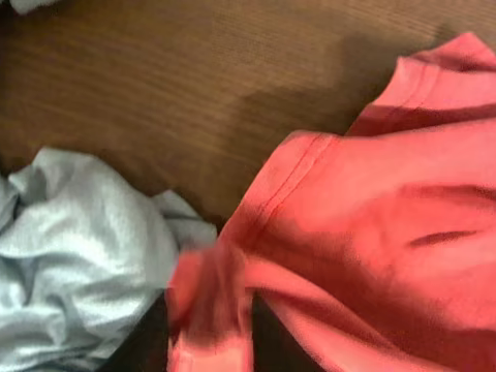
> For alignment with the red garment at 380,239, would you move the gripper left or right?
right
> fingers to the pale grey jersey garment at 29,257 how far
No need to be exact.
12 cm
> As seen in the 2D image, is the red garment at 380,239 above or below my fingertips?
above
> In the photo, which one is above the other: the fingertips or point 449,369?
the fingertips
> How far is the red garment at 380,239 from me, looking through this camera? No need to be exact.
16 cm
